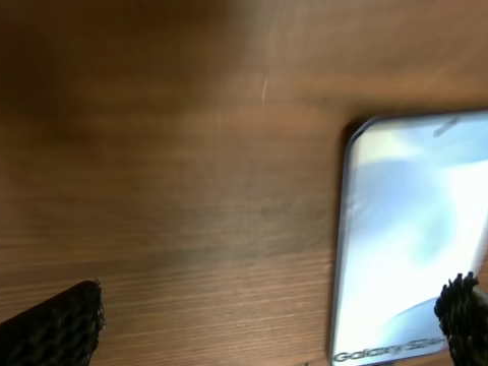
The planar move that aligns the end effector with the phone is 3 inches right and 1 inch up.
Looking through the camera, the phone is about 6 inches away.
